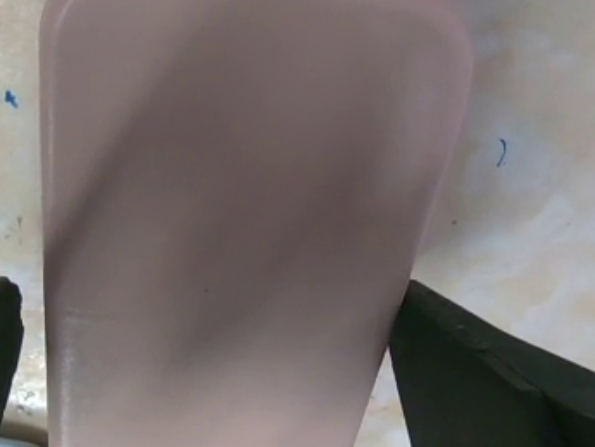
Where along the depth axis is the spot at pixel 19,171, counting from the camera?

14.2 cm

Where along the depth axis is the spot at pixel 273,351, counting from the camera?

13.6 cm

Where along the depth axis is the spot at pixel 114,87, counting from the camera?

10.3 cm

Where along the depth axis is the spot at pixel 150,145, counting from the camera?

10.9 cm

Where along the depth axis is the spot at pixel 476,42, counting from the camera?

13.4 cm

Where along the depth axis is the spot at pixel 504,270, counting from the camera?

16.6 cm

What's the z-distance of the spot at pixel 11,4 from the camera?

12.2 cm

